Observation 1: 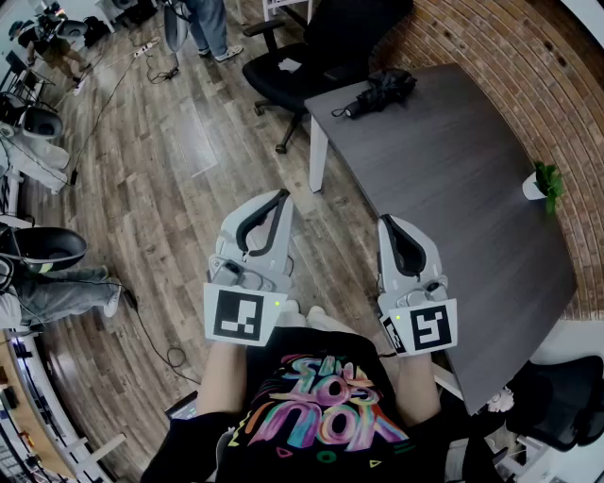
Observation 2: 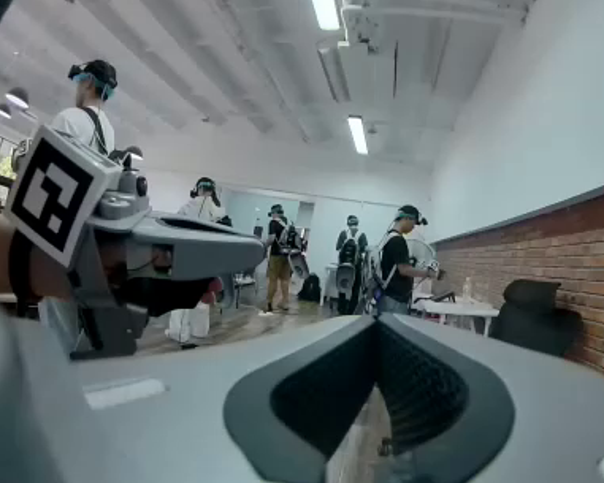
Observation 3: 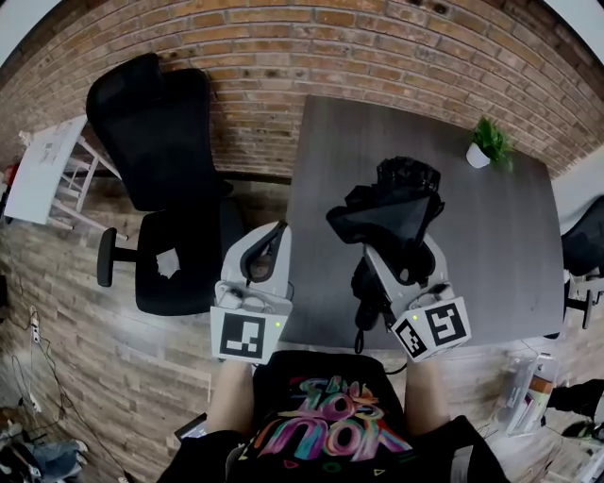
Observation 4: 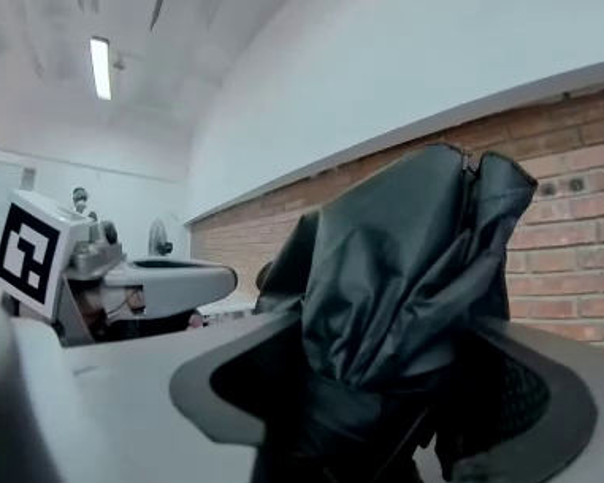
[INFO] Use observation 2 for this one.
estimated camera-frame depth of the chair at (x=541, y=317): 0.77 m
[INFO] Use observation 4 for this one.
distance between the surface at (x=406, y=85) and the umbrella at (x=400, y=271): 0.68 m
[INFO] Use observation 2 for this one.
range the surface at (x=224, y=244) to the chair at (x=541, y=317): 1.35 m
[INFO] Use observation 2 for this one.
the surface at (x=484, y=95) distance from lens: 1.54 m
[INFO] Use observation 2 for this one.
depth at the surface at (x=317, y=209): 4.82 m
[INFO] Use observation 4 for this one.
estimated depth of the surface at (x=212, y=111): 2.73 m
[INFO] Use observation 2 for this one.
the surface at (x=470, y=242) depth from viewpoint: 2.18 m
